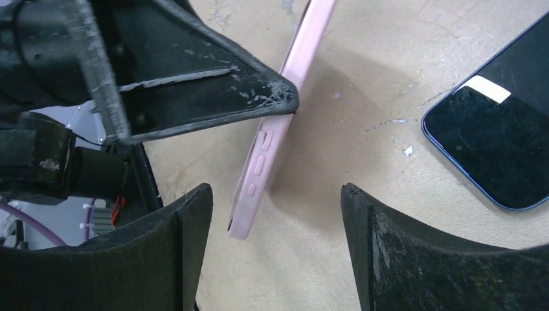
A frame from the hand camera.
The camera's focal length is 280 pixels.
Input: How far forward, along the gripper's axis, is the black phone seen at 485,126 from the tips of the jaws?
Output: It's 1.0 in.
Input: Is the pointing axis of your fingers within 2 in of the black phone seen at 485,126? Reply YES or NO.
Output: NO
